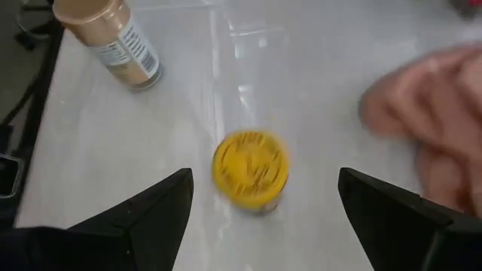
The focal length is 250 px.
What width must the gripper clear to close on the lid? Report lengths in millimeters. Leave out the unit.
46
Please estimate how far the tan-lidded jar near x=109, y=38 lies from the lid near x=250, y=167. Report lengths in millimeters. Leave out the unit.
190
